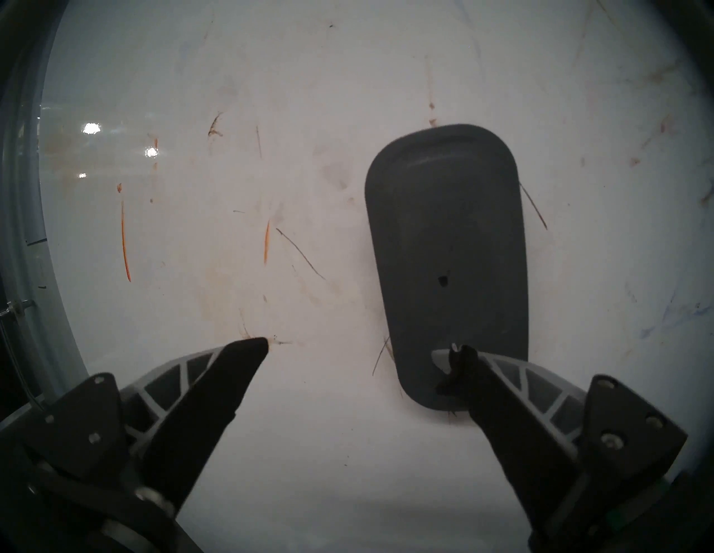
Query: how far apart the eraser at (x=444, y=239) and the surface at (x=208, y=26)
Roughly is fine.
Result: approximately 0.18 m
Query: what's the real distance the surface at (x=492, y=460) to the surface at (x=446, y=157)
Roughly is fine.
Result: approximately 0.18 m
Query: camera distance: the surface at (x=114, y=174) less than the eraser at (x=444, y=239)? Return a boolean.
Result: false
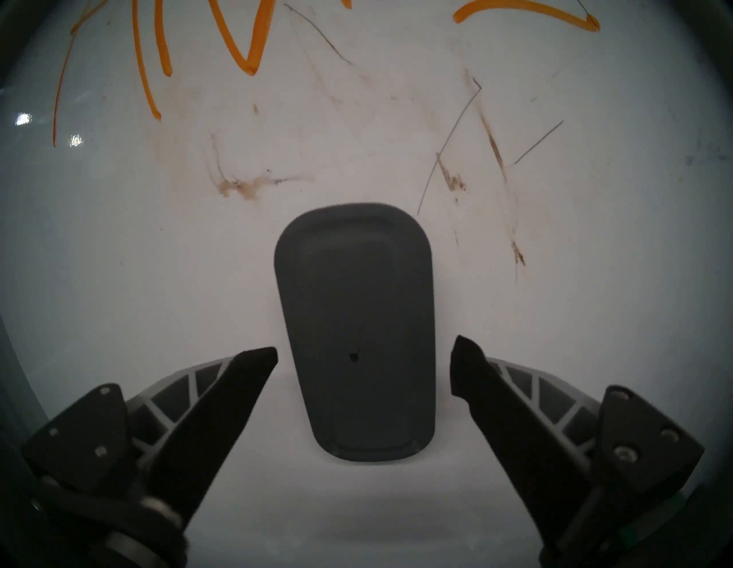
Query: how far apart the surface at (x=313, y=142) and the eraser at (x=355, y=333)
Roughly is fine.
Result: approximately 0.08 m
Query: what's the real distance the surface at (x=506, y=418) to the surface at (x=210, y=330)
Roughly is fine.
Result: approximately 0.14 m
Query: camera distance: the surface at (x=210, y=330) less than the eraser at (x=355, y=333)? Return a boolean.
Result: false
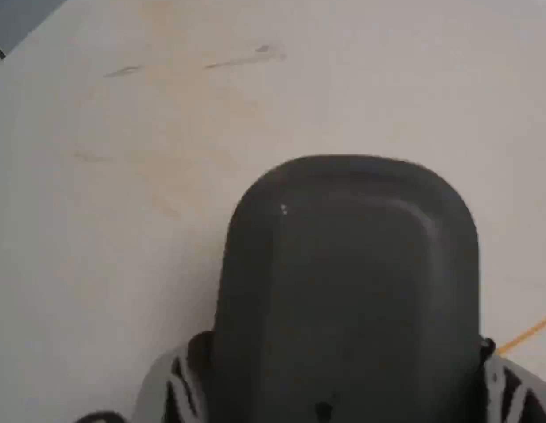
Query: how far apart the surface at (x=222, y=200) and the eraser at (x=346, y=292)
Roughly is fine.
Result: approximately 0.04 m
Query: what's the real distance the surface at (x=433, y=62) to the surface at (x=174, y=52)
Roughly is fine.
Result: approximately 0.08 m
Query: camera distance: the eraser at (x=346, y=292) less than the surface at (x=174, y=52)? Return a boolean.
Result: true
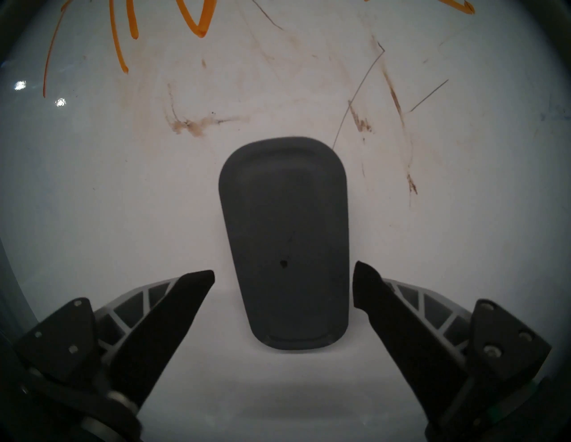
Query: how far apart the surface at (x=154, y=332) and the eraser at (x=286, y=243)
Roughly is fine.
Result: approximately 0.06 m
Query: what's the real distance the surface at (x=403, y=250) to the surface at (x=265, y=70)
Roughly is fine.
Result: approximately 0.13 m
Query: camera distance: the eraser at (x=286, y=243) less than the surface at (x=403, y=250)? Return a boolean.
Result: true
